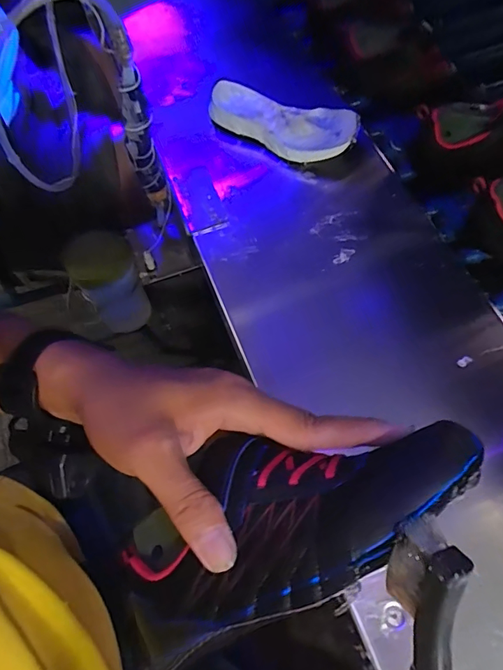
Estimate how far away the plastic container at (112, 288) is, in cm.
54.5
